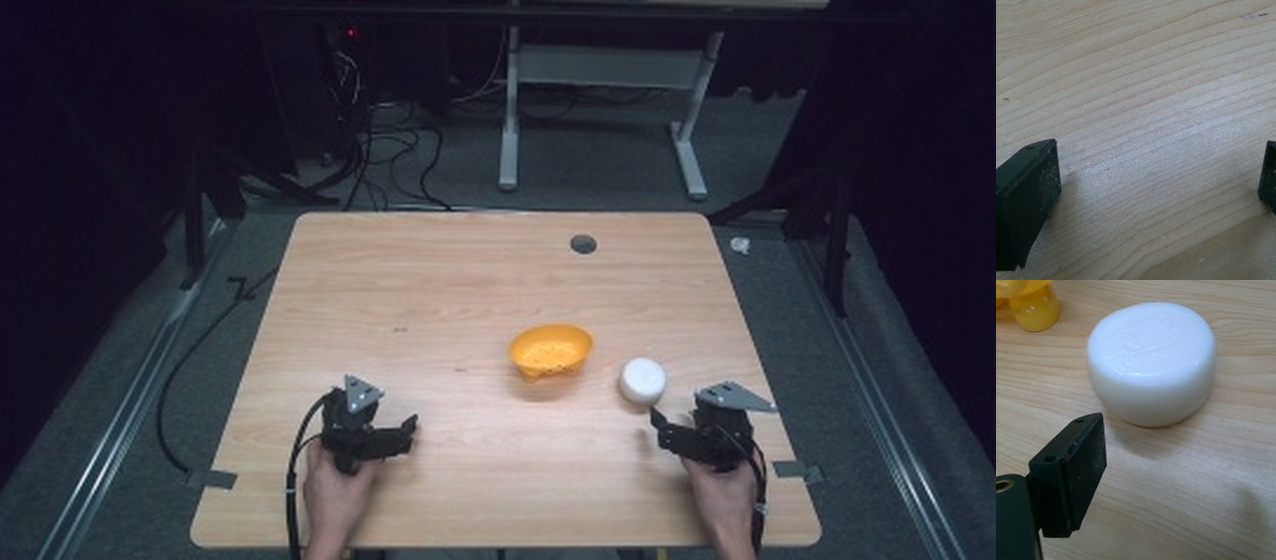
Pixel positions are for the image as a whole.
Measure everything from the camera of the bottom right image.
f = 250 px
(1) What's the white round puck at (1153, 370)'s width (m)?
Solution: I'd put it at 0.060m.
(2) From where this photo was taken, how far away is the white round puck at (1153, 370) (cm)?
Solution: It's roughly 11.2cm from the lens.
